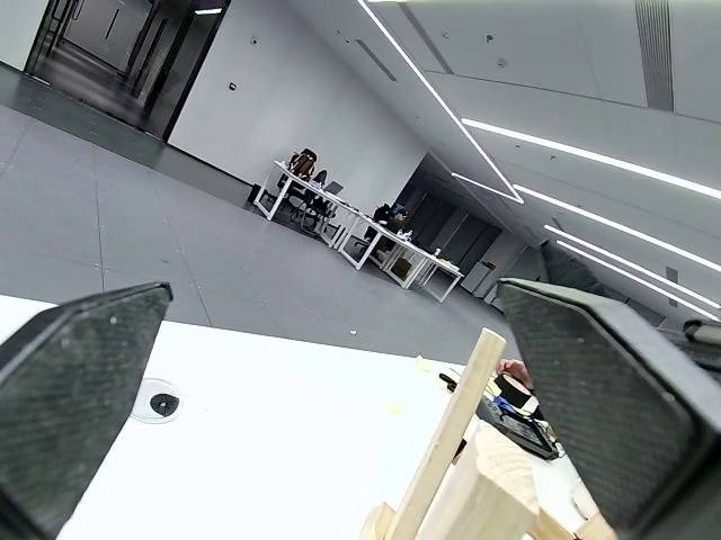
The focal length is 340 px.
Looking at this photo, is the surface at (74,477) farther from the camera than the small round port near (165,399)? No.
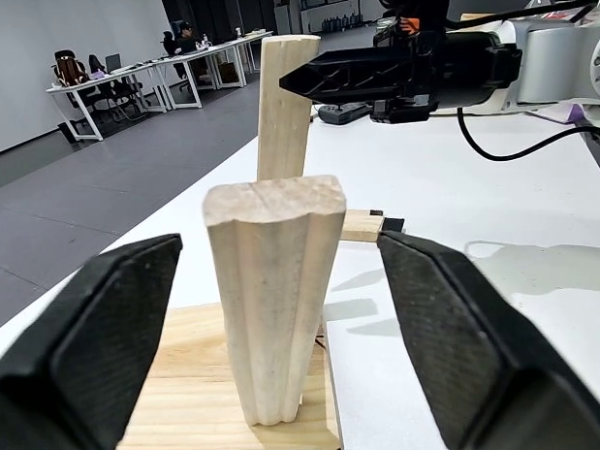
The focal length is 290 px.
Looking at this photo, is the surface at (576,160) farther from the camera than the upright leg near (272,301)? Yes.
